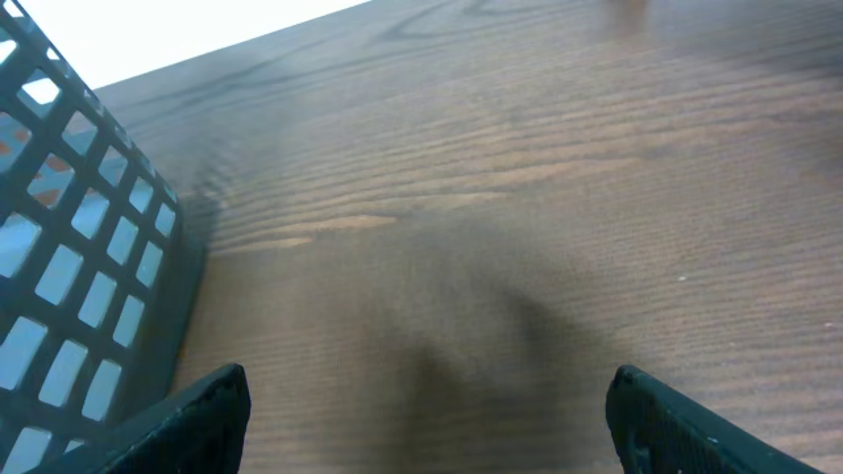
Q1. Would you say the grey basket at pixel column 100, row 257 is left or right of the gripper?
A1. left

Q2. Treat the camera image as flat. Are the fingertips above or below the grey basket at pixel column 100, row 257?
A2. below

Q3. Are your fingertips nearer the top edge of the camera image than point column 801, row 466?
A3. yes

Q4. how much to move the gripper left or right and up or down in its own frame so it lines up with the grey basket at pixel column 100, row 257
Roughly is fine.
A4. left by 6 inches / down by 1 inch

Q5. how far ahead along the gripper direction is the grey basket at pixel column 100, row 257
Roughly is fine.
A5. approx. 4 inches

